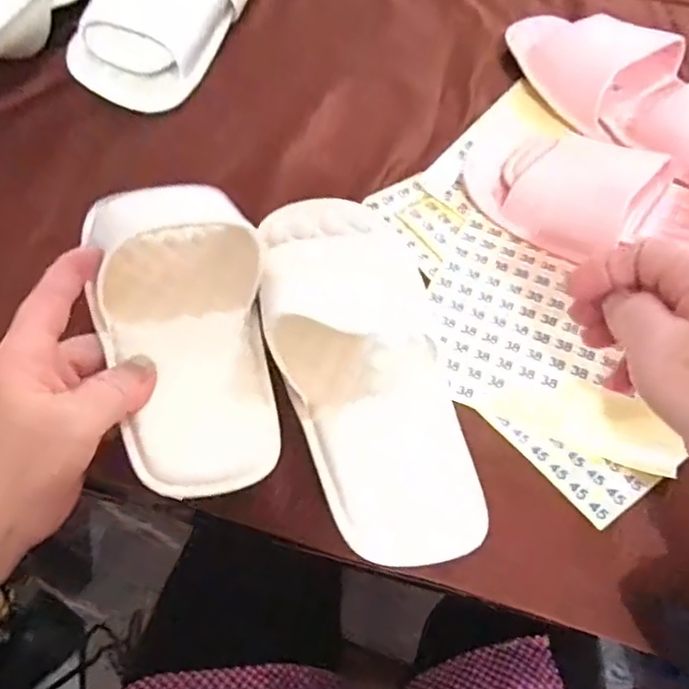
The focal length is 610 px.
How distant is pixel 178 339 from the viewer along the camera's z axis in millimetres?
327

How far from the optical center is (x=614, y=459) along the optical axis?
1.082ft

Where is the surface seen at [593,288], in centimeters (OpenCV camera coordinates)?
(12.1, -2.6, 30.4)

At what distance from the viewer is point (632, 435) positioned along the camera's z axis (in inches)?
13.31

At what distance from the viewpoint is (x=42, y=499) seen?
0.255 meters

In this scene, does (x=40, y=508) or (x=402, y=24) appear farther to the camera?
(x=402, y=24)

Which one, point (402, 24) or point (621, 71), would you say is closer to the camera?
point (621, 71)

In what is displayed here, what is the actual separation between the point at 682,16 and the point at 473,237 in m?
0.383

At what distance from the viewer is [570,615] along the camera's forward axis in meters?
0.287

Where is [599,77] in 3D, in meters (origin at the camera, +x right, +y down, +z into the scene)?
(0.189, -0.195, 0.481)

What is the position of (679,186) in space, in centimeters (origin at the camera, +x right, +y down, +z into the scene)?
(22.4, -10.3, 42.5)

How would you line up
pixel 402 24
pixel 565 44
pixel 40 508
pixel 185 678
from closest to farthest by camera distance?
pixel 40 508 < pixel 185 678 < pixel 565 44 < pixel 402 24

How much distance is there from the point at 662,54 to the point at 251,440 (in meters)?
0.434

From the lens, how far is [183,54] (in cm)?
50.7

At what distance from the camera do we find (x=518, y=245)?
1.376 feet

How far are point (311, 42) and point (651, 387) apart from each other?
0.461 meters

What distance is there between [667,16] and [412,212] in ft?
1.243

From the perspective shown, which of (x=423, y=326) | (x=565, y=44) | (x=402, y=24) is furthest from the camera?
(x=402, y=24)

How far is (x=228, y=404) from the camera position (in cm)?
31.3

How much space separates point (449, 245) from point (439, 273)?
0.030 meters

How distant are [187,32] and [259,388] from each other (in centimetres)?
33.6

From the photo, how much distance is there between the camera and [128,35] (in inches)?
19.91

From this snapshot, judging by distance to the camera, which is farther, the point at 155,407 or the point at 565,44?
the point at 565,44
